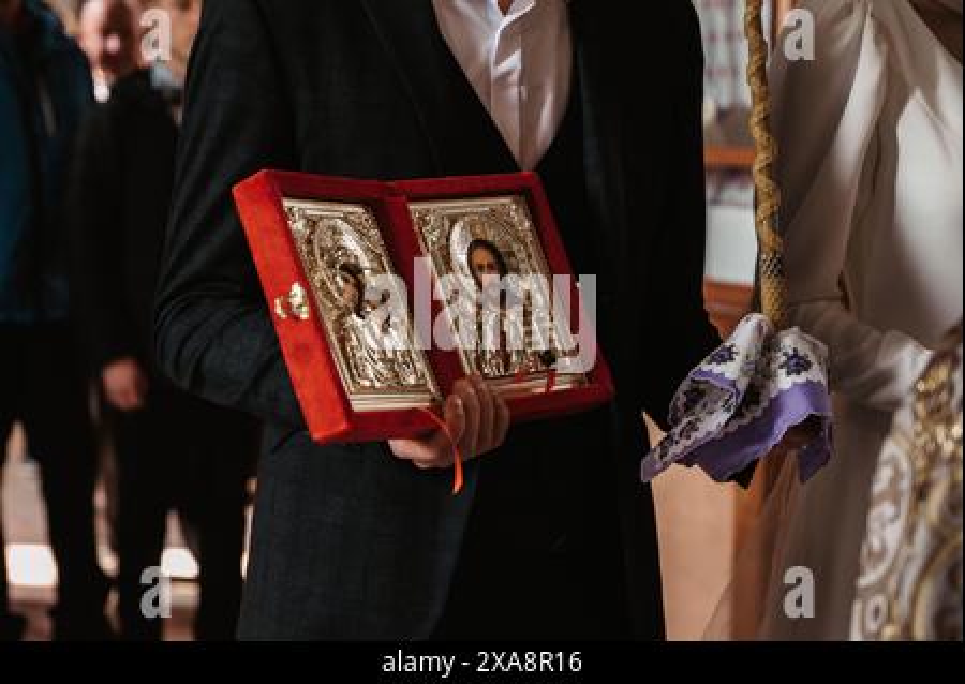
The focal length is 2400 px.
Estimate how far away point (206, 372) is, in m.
1.867
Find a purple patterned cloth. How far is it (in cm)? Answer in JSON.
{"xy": [749, 404], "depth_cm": 182.8}
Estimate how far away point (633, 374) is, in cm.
197.1
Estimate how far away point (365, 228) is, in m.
1.809
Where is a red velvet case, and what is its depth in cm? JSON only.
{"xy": [402, 254], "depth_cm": 181.5}
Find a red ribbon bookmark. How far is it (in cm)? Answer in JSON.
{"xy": [455, 451], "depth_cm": 175.9}
